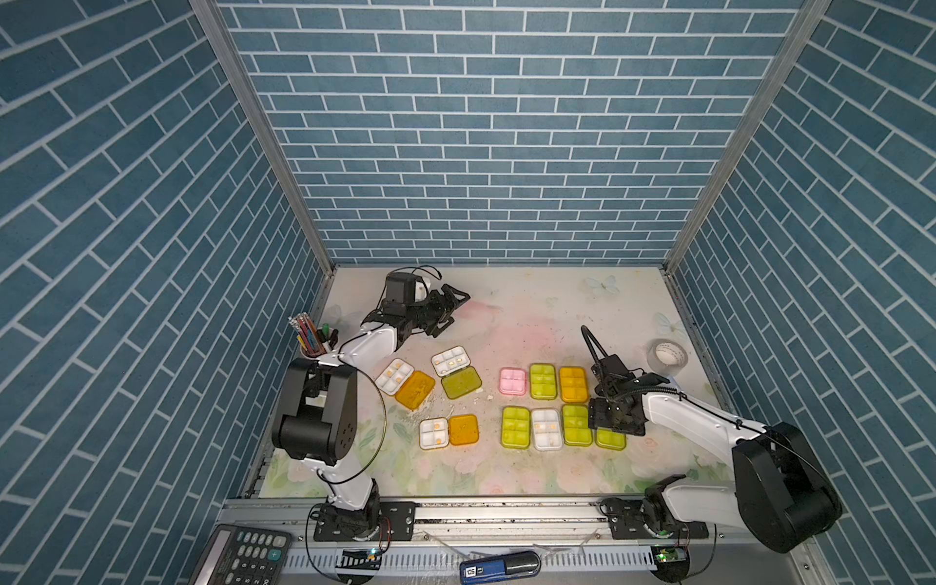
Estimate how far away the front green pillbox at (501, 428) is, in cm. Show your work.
Edge pixels: (501, 408), (501, 447)
Real size ≈ 9.1 cm
Apparent size = 447 - 408 = 39 px
Focal length ≈ 360 px
Distance = focal length * real size / apparent size = 360 * 9.1 / 39 = 84.0 cm
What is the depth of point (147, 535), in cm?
59.9
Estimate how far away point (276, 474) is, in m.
0.816
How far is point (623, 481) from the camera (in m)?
0.813
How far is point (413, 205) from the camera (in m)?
1.084
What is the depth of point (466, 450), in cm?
85.0
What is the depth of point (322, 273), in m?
1.259
